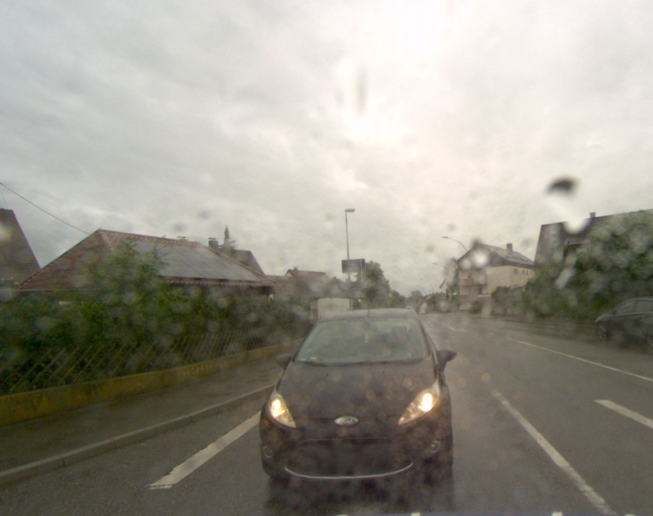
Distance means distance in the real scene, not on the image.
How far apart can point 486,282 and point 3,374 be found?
217ft

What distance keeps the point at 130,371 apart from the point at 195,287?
10.2 m

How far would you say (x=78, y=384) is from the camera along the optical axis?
301 inches

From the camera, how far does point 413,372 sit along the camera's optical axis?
4.22 m

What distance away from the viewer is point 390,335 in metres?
4.71

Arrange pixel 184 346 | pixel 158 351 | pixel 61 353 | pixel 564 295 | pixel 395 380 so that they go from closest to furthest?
pixel 395 380 < pixel 61 353 < pixel 158 351 < pixel 184 346 < pixel 564 295

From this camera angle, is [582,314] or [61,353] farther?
[582,314]

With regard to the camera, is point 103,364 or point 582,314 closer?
point 103,364

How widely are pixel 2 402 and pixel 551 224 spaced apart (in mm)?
42211

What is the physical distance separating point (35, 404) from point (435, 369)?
19.4ft

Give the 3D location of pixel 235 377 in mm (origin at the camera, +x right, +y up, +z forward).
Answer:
(-1964, -2792, 10151)

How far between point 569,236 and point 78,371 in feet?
127

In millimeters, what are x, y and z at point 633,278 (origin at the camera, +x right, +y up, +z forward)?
(14829, -877, 17577)

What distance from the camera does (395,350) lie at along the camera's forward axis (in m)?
4.93

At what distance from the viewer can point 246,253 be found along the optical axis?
58.3m

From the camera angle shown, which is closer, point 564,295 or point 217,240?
point 564,295

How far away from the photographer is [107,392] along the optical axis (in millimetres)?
7614

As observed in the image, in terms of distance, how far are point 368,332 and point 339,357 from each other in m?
1.08

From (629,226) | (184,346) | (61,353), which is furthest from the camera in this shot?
(629,226)

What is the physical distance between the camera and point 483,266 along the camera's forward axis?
65.9 meters

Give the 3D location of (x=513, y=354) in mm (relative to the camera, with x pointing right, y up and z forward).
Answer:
(5561, -2821, 11322)

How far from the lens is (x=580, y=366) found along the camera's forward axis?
8597 mm

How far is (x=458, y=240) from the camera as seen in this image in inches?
2017
